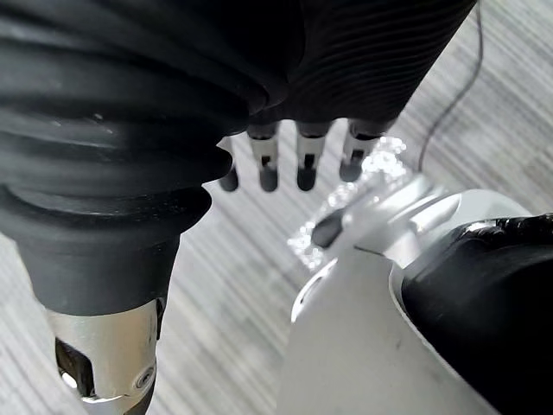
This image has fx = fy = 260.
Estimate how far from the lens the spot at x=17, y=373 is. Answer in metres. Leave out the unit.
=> 0.672
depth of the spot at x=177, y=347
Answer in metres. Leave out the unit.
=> 0.597
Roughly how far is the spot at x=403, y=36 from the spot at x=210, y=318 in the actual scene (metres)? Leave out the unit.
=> 0.611
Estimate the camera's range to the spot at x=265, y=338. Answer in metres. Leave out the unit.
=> 0.569
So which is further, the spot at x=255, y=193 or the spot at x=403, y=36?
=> spot at x=255, y=193
